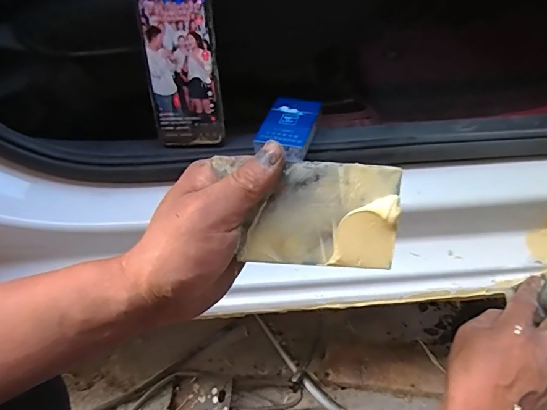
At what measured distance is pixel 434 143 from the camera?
453 millimetres

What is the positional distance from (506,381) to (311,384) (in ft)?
1.107

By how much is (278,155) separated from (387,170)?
0.254 ft

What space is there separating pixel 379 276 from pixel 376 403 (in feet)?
1.021

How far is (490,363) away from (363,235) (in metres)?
0.198

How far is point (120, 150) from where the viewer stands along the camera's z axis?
47.5cm

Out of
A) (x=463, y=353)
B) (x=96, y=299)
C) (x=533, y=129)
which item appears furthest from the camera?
(x=533, y=129)

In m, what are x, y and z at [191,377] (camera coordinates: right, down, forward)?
(-0.133, 0.286, 0.681)

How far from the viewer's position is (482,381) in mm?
356

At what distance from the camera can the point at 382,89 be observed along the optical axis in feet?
2.266

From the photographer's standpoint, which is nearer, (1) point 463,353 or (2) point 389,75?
(1) point 463,353

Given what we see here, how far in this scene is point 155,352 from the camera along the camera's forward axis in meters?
0.728

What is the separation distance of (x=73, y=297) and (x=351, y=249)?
18.6cm

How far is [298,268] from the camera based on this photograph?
0.458 m

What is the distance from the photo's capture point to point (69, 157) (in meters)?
0.466

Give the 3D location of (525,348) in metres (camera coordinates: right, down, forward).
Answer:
(0.229, 0.131, 0.351)

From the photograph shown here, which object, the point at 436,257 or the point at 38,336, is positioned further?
the point at 436,257

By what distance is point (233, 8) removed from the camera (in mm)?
442

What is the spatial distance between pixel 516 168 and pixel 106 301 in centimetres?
43.7

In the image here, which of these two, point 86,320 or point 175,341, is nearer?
point 86,320

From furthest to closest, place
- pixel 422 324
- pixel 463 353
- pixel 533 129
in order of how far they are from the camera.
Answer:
pixel 422 324, pixel 533 129, pixel 463 353

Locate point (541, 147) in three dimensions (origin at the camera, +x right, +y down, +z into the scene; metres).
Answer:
(0.309, -0.067, 0.444)

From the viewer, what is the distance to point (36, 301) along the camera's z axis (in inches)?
10.64
